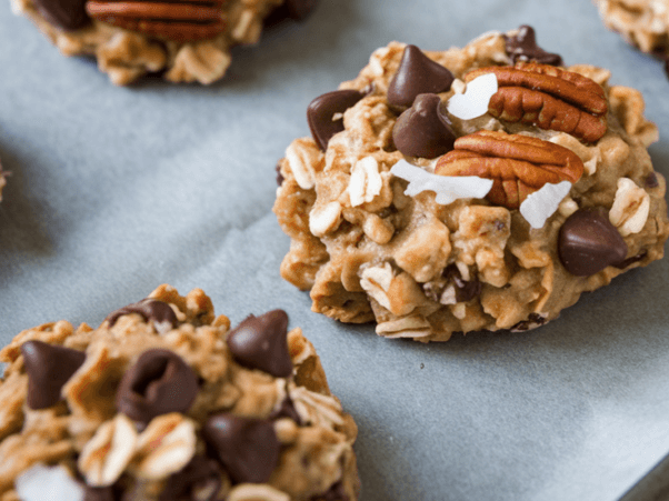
### Guess the length of the white coconut flake at (440, 183). In inches, please. Reply in plain English.
I'd say 0.7 inches.

### Where along the depth axis is the cookie at (469, 190), counting from the camera, in inches? Reply in plain English.
9.0 inches or so.

### The pecan half at (510, 164) — real length, in inches? Reply in plain English.
My estimate is 1.0 inches.

### Planning a pinch grasp on the pecan half at (510, 164): how wide is it, in inches? Reply in plain English.
Just about 0.5 inches.

